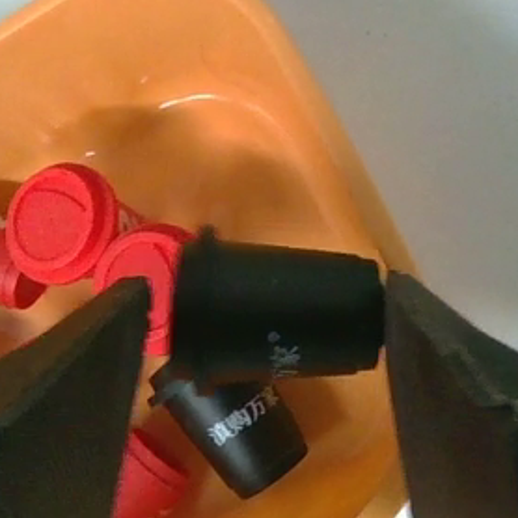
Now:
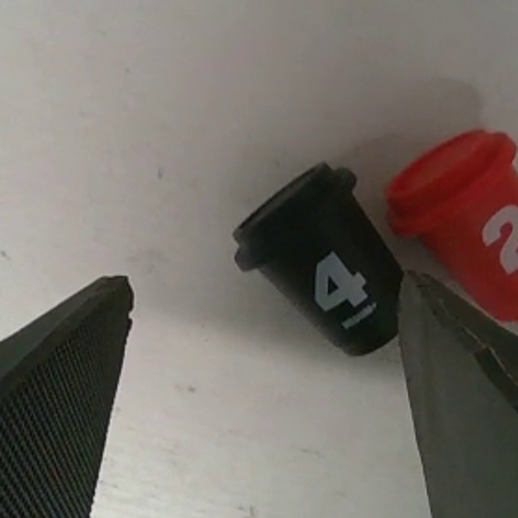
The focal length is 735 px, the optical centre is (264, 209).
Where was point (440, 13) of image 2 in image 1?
out of view
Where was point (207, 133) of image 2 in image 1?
out of view
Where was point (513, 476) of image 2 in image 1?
on the gripper
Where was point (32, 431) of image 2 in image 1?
on the gripper
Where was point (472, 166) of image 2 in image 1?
out of view
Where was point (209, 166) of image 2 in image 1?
out of view
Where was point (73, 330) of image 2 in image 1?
on the gripper
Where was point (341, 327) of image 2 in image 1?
moved
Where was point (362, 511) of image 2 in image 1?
out of view
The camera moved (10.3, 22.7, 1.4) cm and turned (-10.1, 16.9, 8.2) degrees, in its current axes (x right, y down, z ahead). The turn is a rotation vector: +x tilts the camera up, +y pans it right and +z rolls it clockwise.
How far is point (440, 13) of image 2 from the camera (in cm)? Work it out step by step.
Same point in image 1: out of view, so can't triangulate
Depth ~ 20.2 cm
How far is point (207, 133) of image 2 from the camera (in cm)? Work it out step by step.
Same point in image 1: out of view, so can't triangulate
Depth ~ 20.2 cm
